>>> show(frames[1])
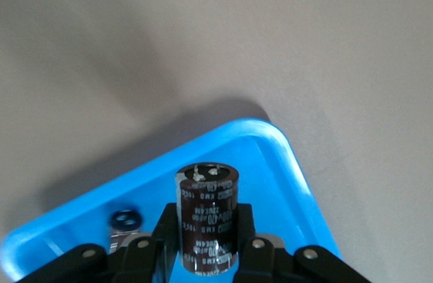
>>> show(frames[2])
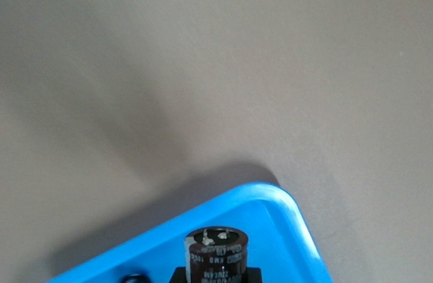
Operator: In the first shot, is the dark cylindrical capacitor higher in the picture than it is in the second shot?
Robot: yes
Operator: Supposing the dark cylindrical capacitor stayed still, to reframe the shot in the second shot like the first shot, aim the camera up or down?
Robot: down
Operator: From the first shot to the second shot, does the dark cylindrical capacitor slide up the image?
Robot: no
